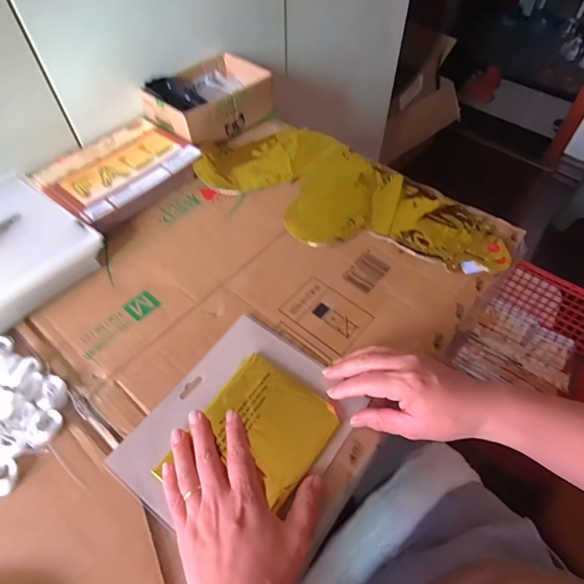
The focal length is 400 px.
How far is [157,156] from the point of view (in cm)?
59.6

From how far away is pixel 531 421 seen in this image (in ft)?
1.07

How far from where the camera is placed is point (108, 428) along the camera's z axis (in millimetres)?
381

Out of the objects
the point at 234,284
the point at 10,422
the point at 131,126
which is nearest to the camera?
the point at 10,422

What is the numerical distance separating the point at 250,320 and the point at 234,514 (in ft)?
0.64

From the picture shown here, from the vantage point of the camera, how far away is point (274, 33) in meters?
0.81

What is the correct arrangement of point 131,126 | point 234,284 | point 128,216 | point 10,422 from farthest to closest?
point 131,126 > point 128,216 > point 234,284 > point 10,422

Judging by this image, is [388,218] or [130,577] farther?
[388,218]

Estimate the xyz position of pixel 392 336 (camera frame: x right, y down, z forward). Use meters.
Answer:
(0.113, 0.050, 0.441)

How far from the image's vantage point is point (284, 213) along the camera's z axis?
549 millimetres

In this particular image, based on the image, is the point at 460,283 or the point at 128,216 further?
the point at 128,216

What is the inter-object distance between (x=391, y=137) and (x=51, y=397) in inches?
68.35

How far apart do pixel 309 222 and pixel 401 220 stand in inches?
5.00

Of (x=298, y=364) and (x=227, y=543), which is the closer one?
(x=227, y=543)

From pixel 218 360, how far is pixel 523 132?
8.163 ft

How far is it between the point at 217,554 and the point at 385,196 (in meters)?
0.48

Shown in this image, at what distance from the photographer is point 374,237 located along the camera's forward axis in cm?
52.4

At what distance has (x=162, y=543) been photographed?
325 mm

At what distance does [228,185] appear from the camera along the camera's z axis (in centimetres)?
59.0

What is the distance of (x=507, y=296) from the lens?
3.078 ft

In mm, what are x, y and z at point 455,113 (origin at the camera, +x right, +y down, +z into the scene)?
(765, -837, 1852)

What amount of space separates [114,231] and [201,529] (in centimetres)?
38.5

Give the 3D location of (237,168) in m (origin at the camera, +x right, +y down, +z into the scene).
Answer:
(-0.085, -0.192, 0.615)
